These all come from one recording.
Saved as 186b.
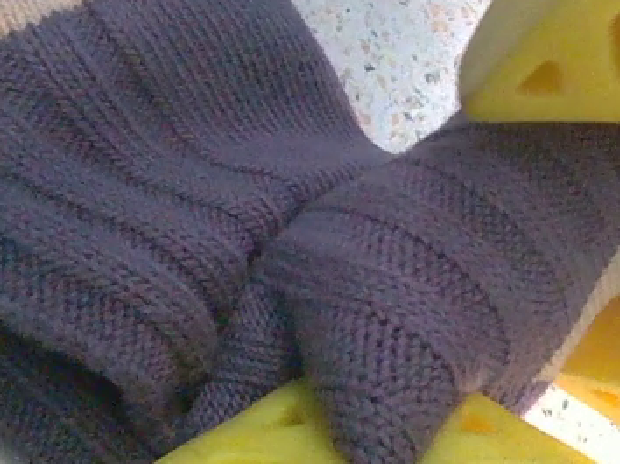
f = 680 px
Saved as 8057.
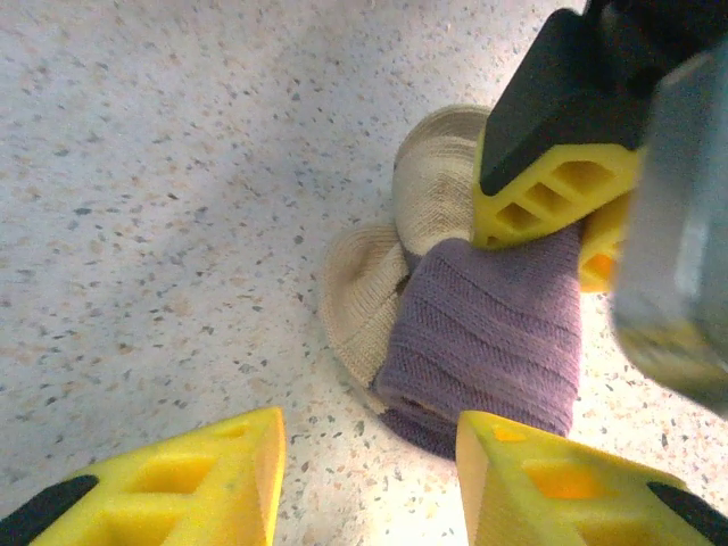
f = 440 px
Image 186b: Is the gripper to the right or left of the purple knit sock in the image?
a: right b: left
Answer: a
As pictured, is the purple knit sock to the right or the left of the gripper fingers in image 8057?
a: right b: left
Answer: a
